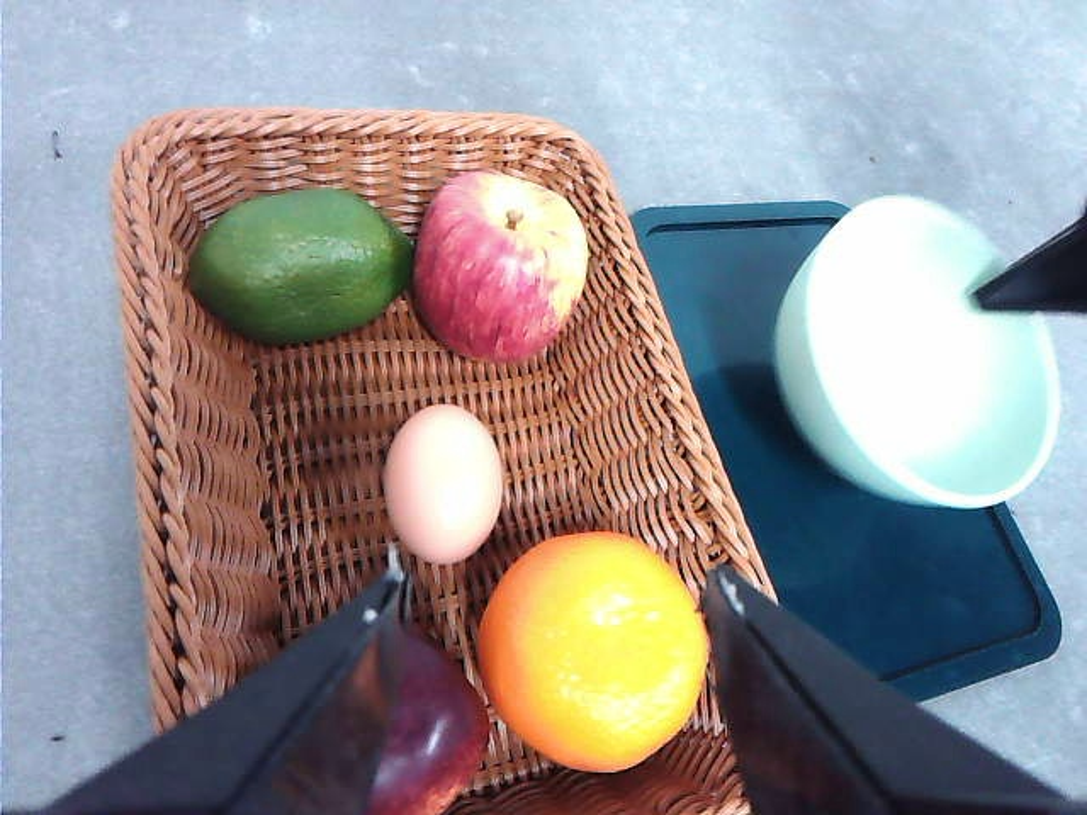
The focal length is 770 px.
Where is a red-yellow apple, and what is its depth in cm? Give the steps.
Position in the image: (503, 247)
Endpoints: (474, 355), (524, 181)
Apparent size = sqrt((524 - 474)^2 + (355 - 181)^2) = 181 px
True size ≈ 7.5 cm
Distance from the camera = focal length * true size / apparent size = 770 * 7.5 / 181 = 31.9 cm
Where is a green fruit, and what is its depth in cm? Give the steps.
Position in the image: (303, 264)
Endpoints: (191, 284), (412, 247)
Apparent size = sqrt((412 - 191)^2 + (284 - 247)^2) = 224 px
True size ≈ 8.4 cm
Distance from the camera = focal length * true size / apparent size = 770 * 8.4 / 224 = 28.9 cm
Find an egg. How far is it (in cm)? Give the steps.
Position in the image: (444, 466)
Endpoints: (442, 404), (442, 562)
Apparent size = 562 - 404 = 158 px
True size ≈ 6.0 cm
Distance from the camera = focal length * true size / apparent size = 770 * 6.0 / 158 = 29.2 cm
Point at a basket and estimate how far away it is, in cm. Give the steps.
Position in the image: (262, 440)
Endpoints: (133, 424), (677, 356)
Apparent size = sqrt((677 - 133)^2 + (424 - 356)^2) = 548 px
True size ≈ 19.8 cm
Distance from the camera = focal length * true size / apparent size = 770 * 19.8 / 548 = 27.8 cm
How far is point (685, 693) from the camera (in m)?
0.252
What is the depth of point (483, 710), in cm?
24.4
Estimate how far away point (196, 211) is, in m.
0.311
